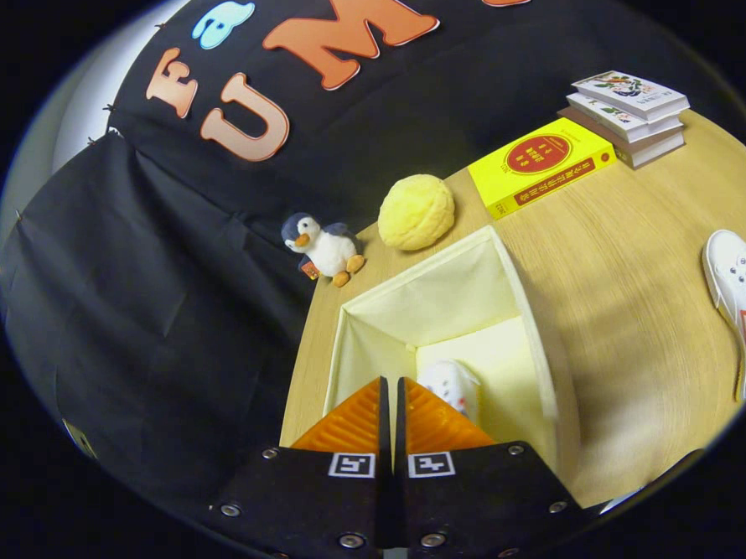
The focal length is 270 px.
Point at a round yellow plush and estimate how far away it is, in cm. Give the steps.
Pixel: (417, 204)
Edges: (380, 212), (453, 212)
Size in the image = 453 - 380 = 73 px
True size ≈ 14.0 cm
Depth = focal length * true size / size in the image = 270 * 14.0 / 73 = 51.8 cm
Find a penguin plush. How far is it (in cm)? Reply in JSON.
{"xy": [328, 245], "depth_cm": 63.9}
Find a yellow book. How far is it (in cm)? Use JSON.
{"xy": [555, 155], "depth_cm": 39.3}
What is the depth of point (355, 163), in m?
0.727
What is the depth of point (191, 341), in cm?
70.4
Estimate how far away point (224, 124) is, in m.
0.611
